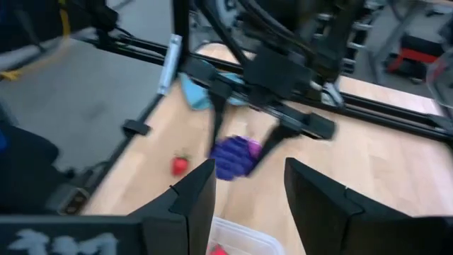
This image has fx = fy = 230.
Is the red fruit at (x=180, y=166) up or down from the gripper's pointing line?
Down

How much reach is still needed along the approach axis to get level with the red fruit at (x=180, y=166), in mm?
284 millimeters

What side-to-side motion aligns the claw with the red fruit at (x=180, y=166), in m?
Left by 0.101 meters

